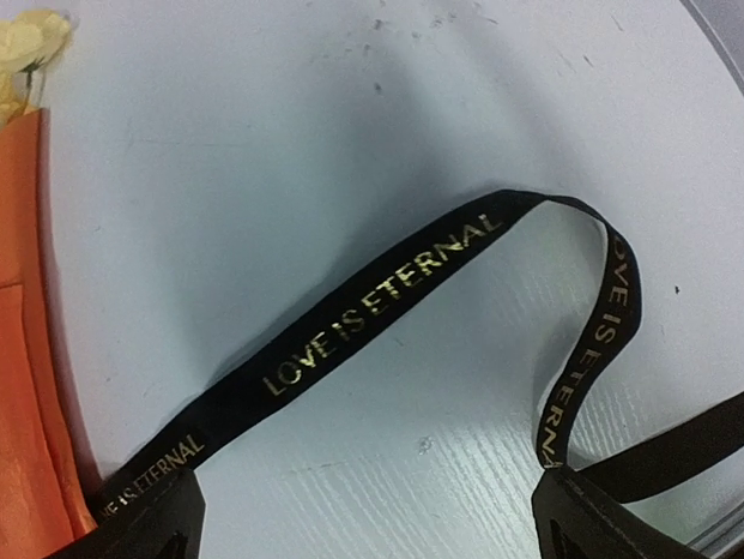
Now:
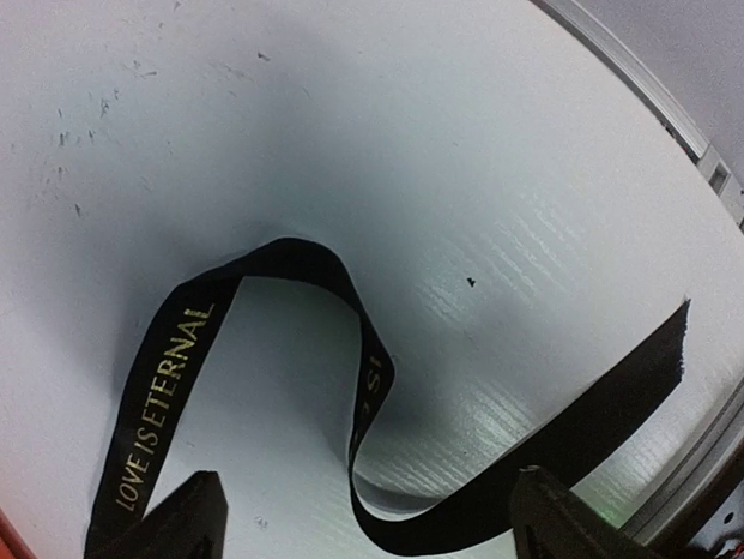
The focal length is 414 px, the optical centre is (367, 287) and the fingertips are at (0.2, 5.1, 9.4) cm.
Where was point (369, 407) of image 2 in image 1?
[598, 354]
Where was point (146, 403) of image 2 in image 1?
[379, 286]
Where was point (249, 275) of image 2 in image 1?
[551, 200]
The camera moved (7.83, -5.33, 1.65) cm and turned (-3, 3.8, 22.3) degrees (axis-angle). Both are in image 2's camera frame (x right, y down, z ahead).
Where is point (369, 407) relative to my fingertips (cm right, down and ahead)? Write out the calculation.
Match in image 1: (598, 354)
Lens distortion: too large to triangulate
Estimated depth: about 13.2 cm
Right of the camera = (x - centre x) * depth / focal length = (369 - 367) * 13.2 / 414 = 0.1 cm
Down from the camera = (y - centre y) * depth / focal length = (407 - 287) * 13.2 / 414 = 3.8 cm
From the fingertips = (right, down, depth) - fingertips = (0.1, 3.8, 13.2) - (0.2, 5.1, 9.4) = (-0.1, -1.3, 3.8) cm
Would closing now pinch that exact spot? no
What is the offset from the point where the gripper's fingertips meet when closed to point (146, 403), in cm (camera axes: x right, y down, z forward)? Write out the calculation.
Match in image 1: (379, 286)
Lens distortion: too large to triangulate
Estimated depth: about 14.2 cm
Right of the camera: about -8.6 cm
Down from the camera: about 4.6 cm
From the fingertips = (right, down, depth) - fingertips = (-8.6, 4.6, 14.2) - (0.2, 5.1, 9.4) = (-8.8, -0.5, 4.8) cm
Would closing now pinch that exact spot? no
